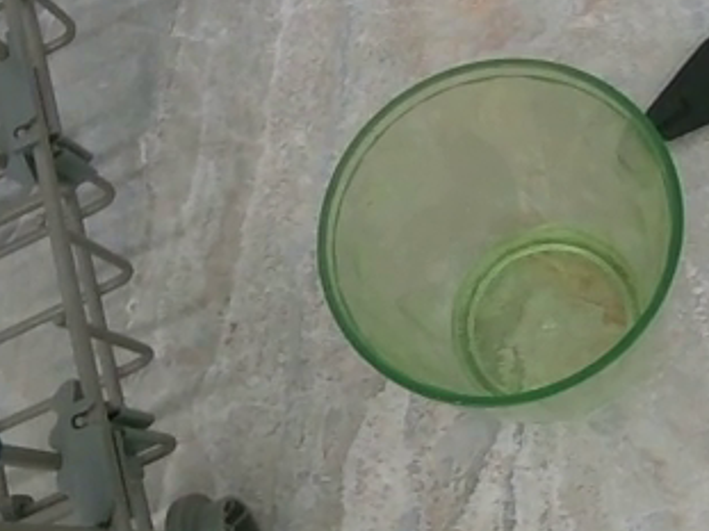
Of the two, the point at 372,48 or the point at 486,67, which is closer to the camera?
the point at 486,67

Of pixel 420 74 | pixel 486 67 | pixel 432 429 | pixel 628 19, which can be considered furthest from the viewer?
pixel 420 74

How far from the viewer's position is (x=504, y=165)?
252mm

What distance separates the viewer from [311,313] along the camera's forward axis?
30.9cm

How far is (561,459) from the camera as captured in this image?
0.26 m

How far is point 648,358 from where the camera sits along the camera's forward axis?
263 mm

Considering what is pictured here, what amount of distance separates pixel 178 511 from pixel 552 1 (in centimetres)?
21.2

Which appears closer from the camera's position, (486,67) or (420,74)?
(486,67)

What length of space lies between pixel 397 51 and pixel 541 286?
4.24 inches

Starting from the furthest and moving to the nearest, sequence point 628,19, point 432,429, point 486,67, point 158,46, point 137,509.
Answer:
point 158,46, point 628,19, point 432,429, point 137,509, point 486,67

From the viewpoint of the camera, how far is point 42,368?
33.8 centimetres

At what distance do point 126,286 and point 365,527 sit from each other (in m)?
0.13

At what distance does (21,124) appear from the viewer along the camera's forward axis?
26.6 centimetres

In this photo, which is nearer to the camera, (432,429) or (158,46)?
(432,429)

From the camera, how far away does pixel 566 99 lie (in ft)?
0.69

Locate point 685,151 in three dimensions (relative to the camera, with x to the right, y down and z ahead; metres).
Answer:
(0.108, -0.038, 0.281)

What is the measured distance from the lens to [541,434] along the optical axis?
0.879 ft

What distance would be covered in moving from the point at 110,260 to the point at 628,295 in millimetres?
182

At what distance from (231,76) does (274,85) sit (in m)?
0.02

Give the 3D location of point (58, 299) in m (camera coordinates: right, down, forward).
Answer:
(-0.107, 0.013, 0.346)

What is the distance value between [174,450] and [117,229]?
0.09m

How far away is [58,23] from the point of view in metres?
0.39

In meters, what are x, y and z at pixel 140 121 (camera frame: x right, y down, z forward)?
(-0.081, -0.055, 0.361)
